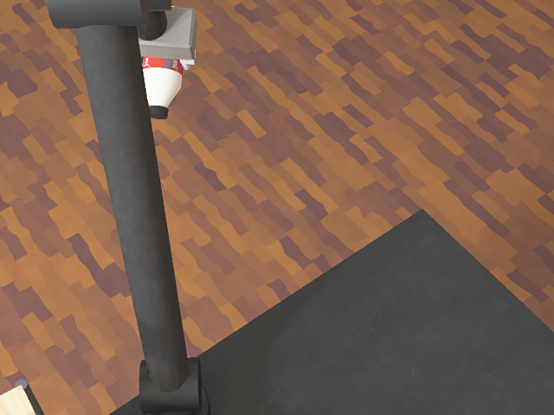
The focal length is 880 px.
[request] what is distance of the point at (414, 293) to the camera
Answer in m. Return JSON.
[reply] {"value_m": 1.42}
[request] what is distance of the point at (190, 382) to the camera
Answer in m. Return JSON.
[reply] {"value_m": 1.19}
[request] what is distance of the point at (182, 312) to the camera
Answer in m. Return JSON.
[reply] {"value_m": 2.41}
